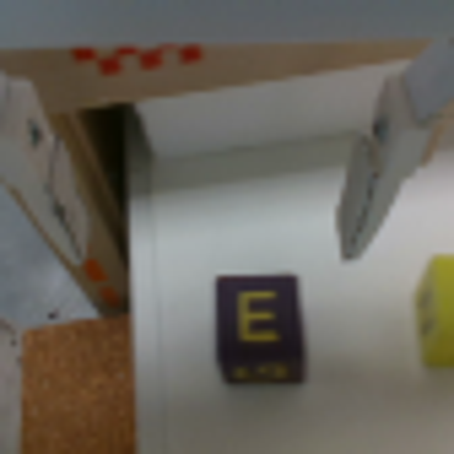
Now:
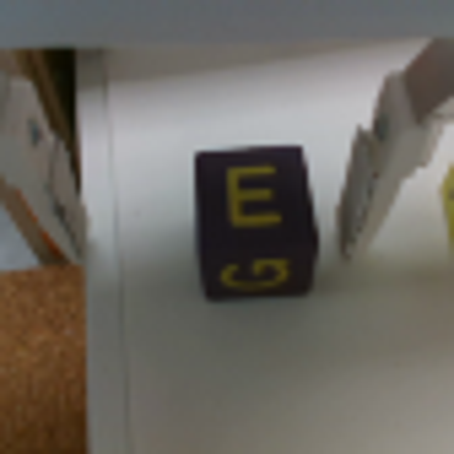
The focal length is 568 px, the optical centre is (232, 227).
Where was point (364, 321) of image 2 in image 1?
[346, 405]
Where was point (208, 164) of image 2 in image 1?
[226, 287]
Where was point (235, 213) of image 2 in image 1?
[244, 330]
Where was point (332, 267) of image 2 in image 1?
[324, 358]
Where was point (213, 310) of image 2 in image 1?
[230, 391]
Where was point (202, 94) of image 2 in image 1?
[228, 201]
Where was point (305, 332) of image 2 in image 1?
[300, 412]
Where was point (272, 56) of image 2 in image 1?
[287, 166]
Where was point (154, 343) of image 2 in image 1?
[184, 416]
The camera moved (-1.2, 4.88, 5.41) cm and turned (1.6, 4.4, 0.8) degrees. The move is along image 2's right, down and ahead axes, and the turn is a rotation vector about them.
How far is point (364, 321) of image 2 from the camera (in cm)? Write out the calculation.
Match in image 1: (346, 405)
Lens distortion: small
Without the rotation = (346, 405) rotated by (-1.6, -4.4, -0.8) degrees = (305, 419)
Parallax in y = 419 - 321 = 98 px
Pixels from centre = 419 - 227 = 192 px
Depth = (focal length * move down - pixels from centre * move ahead) / parallax = (568 * 4.88 - 192 * 5.41) / 98 = (2771.84 - 1038.72) / 98 = 1733.12 / 98 = 17.7 cm
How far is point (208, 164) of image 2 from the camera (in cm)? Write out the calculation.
Match in image 1: (226, 287)
Lens distortion: small
Without the rotation = (226, 287) rotated by (-1.6, -4.4, -0.8) degrees = (183, 304)
Parallax in y = 304 - 164 = 140 px
Pixels from centre = 304 - 227 = 77 px
Depth = (focal length * move down - pixels from centre * move ahead) / parallax = (568 * 4.88 - 77 * 5.41) / 140 = (2771.84 - 416.57) / 140 = 2355.27 / 140 = 16.8 cm
